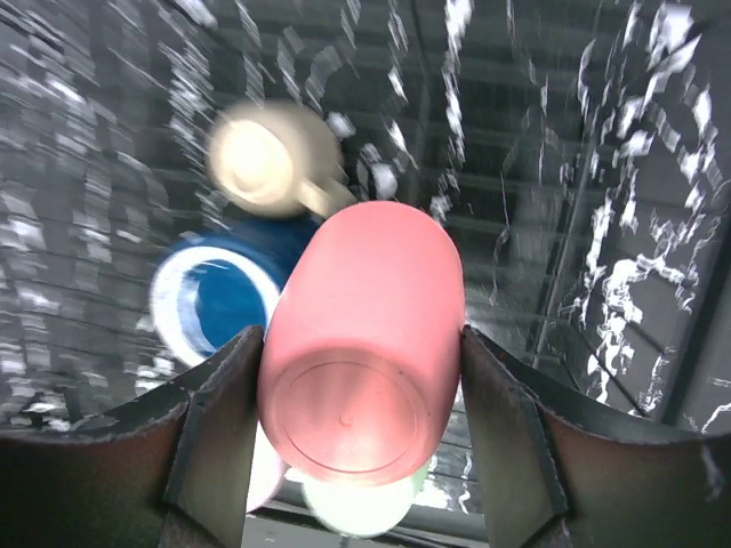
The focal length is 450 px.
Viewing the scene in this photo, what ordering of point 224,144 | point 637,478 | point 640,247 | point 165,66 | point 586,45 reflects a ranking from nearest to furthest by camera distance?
point 637,478 < point 224,144 < point 586,45 < point 640,247 < point 165,66

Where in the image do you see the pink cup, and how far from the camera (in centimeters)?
[366, 330], 11.7 centimeters

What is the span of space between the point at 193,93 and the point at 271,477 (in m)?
0.26

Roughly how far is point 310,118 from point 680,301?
0.856 feet

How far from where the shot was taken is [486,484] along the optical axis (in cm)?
11.1

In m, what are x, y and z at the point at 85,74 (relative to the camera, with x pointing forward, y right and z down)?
(0.325, -0.210, -0.150)

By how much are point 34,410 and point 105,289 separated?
0.15 m

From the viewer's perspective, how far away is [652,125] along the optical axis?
267 mm

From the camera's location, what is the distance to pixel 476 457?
0.395ft

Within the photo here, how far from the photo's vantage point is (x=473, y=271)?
12.09 inches

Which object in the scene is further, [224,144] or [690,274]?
[690,274]

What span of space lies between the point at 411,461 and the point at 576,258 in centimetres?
21.9

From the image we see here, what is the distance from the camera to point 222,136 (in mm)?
236

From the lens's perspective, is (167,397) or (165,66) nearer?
(167,397)

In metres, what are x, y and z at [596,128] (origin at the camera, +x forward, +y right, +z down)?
(0.273, 0.139, -0.093)

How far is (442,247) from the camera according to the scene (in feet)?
0.58

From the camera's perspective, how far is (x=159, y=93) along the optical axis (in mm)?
318

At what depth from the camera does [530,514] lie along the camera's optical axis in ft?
0.26
